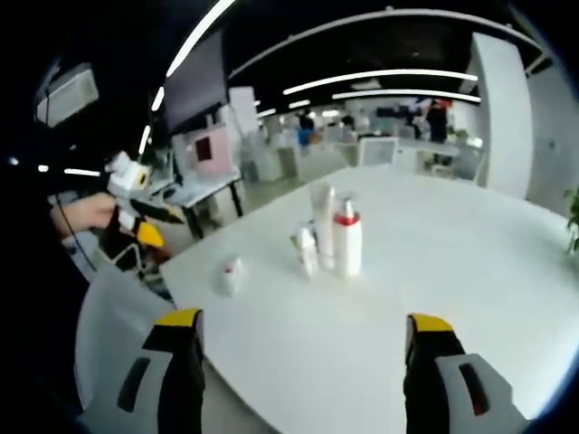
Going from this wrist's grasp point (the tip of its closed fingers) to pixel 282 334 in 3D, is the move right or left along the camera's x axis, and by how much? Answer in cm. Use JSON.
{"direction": "left", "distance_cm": 4.1}

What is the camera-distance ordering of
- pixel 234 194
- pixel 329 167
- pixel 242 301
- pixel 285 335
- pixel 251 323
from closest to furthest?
1. pixel 285 335
2. pixel 251 323
3. pixel 242 301
4. pixel 234 194
5. pixel 329 167

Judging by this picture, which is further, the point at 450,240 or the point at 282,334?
the point at 450,240

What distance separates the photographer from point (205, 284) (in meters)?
0.401

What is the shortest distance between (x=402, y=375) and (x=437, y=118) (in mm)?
4748

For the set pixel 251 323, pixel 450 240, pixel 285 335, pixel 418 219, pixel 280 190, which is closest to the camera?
pixel 285 335

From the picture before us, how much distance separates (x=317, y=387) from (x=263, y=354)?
98 mm

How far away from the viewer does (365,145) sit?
161.7 cm

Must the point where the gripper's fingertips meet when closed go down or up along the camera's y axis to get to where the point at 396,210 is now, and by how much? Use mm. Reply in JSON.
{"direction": "up", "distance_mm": 109}

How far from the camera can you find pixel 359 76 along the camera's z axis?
11.598 feet

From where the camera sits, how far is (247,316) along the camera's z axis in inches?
12.26

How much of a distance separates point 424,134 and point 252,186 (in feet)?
13.614

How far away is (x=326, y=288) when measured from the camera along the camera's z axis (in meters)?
0.349

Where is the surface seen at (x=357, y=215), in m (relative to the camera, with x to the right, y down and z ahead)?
(0.096, -0.018, 0.318)

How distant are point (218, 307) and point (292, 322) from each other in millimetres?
157

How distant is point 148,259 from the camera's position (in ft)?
4.218

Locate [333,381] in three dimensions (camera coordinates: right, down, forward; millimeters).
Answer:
(42, 206, 191)

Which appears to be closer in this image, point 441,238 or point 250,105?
point 441,238

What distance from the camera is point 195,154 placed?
33.05 inches

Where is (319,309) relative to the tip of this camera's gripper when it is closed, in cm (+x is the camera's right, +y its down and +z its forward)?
(2.0, 8.8, 18.0)

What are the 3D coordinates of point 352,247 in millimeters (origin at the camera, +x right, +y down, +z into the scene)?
(90, 37, 331)

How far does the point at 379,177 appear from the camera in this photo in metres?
0.906

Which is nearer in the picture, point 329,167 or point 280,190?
point 329,167

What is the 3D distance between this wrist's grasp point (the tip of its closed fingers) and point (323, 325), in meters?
0.183

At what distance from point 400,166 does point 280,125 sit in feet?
11.874

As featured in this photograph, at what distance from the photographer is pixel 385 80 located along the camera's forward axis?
135.34 inches

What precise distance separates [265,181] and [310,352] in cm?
403.5
